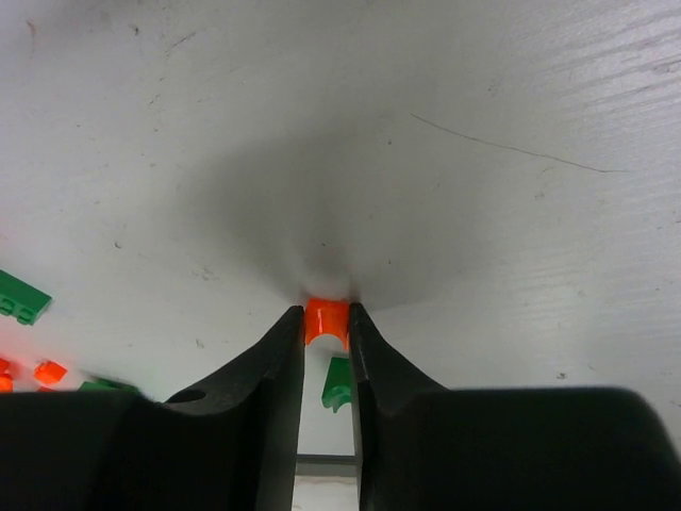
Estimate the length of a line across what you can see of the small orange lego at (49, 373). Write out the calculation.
Physical size ≈ 1.5 cm
Edges: (38, 365), (60, 380)
Size in the image = sqrt((60 - 38)^2 + (380 - 365)^2) = 27 px
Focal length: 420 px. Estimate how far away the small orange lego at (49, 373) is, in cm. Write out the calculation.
Depth = focal length * physical size / size in the image = 420 * 1.5 / 27 = 23.3 cm
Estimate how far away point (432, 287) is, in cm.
13.4
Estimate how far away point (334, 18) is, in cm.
8.6
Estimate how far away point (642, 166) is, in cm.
9.3
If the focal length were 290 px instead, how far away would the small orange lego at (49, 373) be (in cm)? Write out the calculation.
Depth = focal length * physical size / size in the image = 290 * 1.5 / 27 = 16.1 cm
